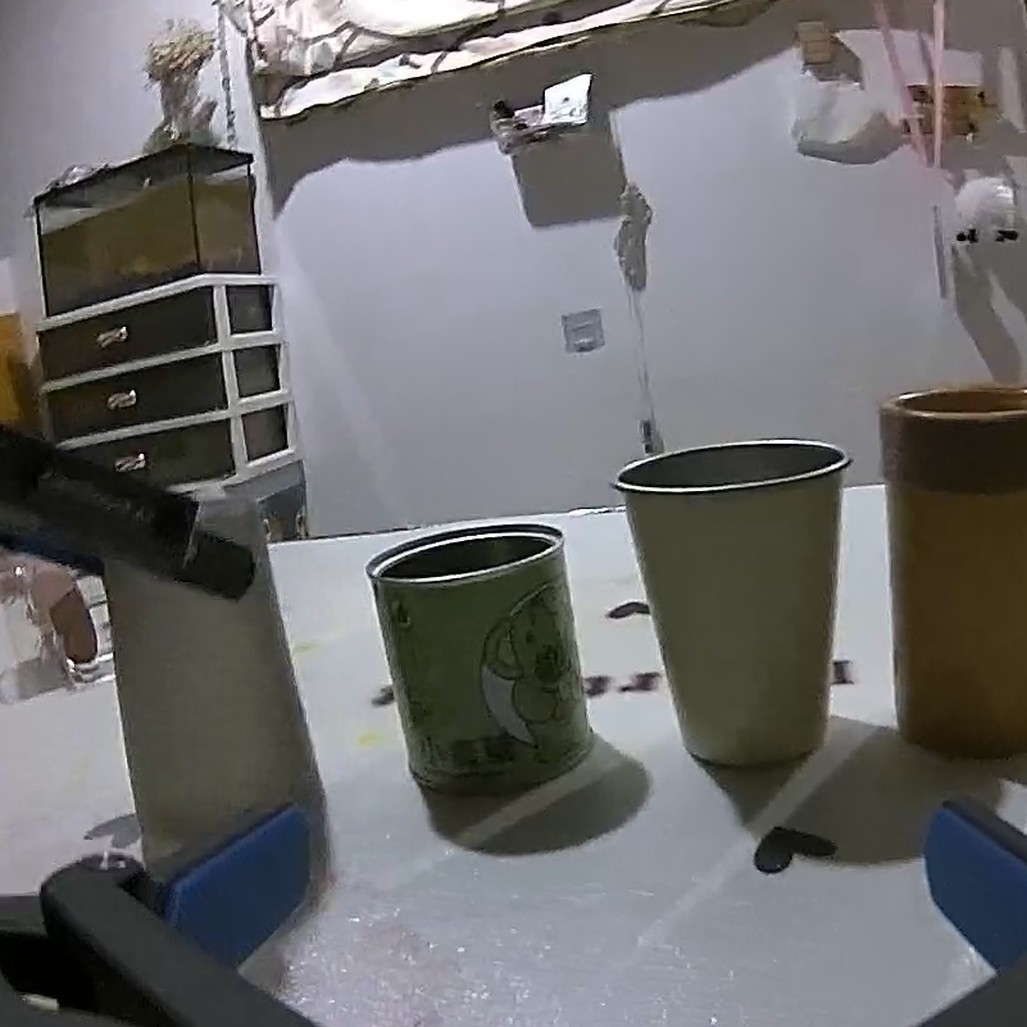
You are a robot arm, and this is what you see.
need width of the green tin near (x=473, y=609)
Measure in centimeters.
It measures about 6.9 centimeters.
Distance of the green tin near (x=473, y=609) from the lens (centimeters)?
33.0 centimeters or so.
